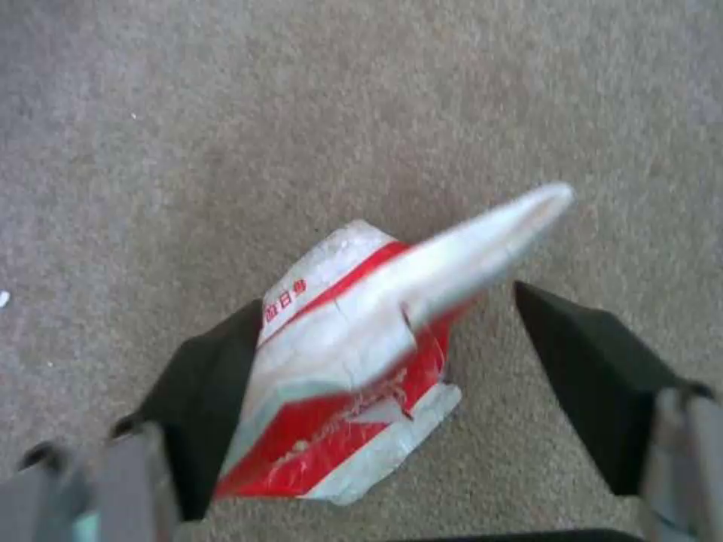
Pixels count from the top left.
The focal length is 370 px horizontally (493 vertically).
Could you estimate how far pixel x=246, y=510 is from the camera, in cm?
17.1
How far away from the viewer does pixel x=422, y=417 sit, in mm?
171
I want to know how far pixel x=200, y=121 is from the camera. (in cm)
20.1
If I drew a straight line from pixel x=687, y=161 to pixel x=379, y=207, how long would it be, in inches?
6.8
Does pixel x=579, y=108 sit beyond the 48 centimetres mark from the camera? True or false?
false
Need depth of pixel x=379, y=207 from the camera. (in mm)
197
